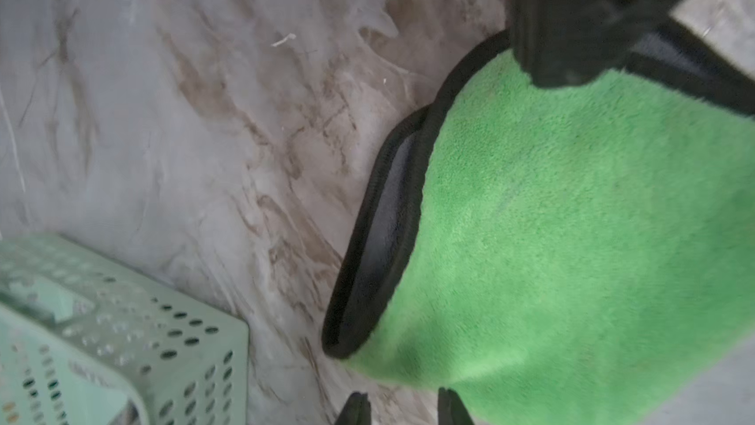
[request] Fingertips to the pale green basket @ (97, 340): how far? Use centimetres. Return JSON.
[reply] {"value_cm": 20.4}
